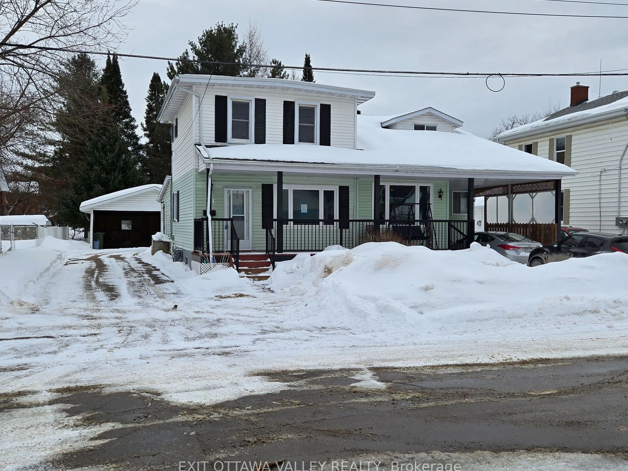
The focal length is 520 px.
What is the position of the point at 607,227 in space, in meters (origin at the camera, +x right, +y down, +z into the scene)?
(14.49, -0.42, 25.55)

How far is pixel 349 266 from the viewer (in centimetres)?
1193

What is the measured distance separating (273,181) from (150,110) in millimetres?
35666

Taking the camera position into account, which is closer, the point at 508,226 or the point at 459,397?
the point at 459,397

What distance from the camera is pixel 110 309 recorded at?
36.4 feet

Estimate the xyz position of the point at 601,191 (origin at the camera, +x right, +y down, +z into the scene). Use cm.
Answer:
(1440, -220, 2592)

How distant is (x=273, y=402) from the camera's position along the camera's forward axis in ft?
17.3

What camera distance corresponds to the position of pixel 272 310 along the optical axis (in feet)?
35.0

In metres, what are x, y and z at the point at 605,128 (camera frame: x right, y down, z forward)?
(14.45, -5.33, 25.61)

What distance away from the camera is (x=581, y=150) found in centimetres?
2702

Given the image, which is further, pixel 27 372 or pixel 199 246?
pixel 199 246

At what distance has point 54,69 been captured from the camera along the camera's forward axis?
1274 centimetres

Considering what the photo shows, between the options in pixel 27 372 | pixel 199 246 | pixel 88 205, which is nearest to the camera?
pixel 27 372

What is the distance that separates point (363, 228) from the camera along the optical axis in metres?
19.1

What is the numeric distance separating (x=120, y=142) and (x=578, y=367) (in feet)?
129

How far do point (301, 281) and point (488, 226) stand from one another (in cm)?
1688

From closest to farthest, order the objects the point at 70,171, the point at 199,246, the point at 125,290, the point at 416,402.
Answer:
1. the point at 416,402
2. the point at 125,290
3. the point at 199,246
4. the point at 70,171

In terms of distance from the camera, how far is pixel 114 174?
3943 cm

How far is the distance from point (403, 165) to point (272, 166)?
4.63 meters

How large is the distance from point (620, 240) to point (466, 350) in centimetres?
1027

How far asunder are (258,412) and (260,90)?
1506cm

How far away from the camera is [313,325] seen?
30.5 feet

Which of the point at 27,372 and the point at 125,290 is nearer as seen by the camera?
the point at 27,372
